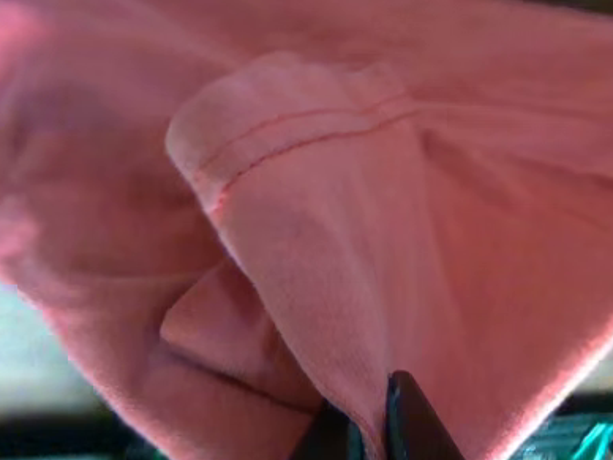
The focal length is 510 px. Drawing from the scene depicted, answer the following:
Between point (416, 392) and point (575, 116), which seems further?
point (575, 116)

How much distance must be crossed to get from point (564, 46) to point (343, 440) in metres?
0.228

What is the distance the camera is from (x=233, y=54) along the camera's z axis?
213 mm

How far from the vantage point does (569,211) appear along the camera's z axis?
0.252 m

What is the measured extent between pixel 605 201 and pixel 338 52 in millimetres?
159

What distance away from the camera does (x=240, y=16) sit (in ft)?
0.690

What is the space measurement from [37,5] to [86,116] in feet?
0.140

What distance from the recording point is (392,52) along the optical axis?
0.226 m

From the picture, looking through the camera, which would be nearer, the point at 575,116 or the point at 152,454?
the point at 575,116

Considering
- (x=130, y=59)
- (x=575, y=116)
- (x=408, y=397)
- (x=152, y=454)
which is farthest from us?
(x=152, y=454)

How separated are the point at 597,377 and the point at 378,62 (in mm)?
360

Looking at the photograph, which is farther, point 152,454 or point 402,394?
point 152,454

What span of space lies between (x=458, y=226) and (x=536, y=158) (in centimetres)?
5.4

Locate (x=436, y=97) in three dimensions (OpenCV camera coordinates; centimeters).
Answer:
(6.0, -6.1, 23.0)

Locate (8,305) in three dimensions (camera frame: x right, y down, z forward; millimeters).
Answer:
(-162, 41, 305)

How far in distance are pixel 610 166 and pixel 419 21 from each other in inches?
4.94

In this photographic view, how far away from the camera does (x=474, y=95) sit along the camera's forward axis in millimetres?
232

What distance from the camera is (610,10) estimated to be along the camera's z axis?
0.741ft

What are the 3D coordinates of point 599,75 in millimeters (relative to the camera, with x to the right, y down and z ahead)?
(144, -76, 233)

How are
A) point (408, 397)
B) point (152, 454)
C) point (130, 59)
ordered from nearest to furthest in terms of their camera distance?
point (408, 397), point (130, 59), point (152, 454)

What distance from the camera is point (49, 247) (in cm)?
22.6

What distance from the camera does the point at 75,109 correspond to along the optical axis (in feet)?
0.715

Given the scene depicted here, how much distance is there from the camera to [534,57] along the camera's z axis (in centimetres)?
22.7
